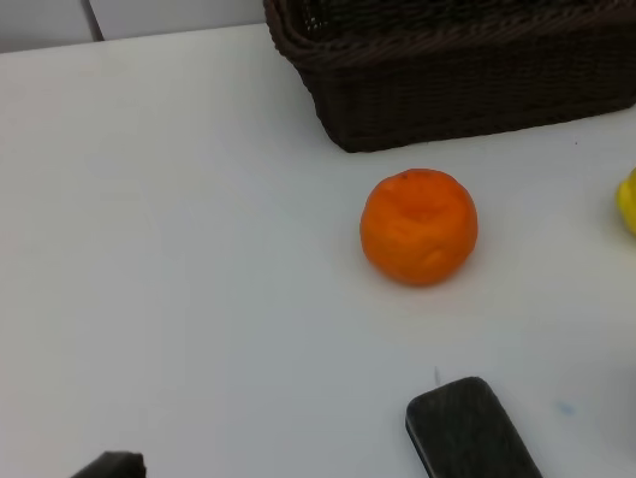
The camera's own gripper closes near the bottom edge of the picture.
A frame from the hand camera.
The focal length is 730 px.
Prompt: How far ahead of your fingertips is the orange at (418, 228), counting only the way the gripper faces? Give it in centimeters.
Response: 33.2 centimeters

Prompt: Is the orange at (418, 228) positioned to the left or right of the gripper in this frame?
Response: right

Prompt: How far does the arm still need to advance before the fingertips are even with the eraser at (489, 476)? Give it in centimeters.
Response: 22.6 centimeters

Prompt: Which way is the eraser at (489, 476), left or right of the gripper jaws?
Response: right

